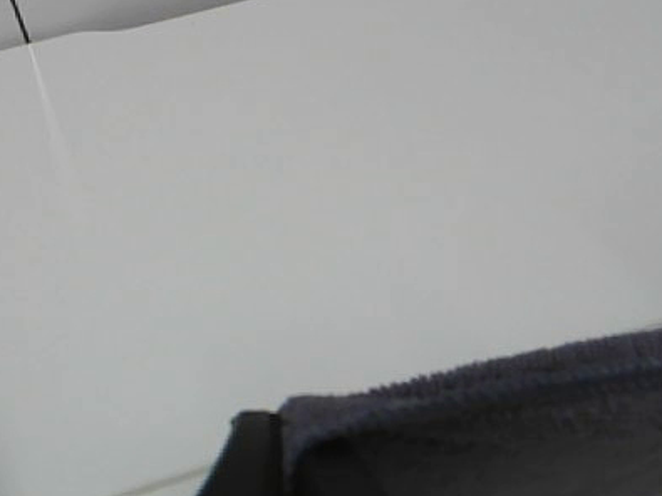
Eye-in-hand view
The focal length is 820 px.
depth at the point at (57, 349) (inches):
19.0
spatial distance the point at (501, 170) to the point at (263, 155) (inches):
6.9
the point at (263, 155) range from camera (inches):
24.6
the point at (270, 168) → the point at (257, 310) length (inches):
6.0
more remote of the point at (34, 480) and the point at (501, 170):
point at (501, 170)
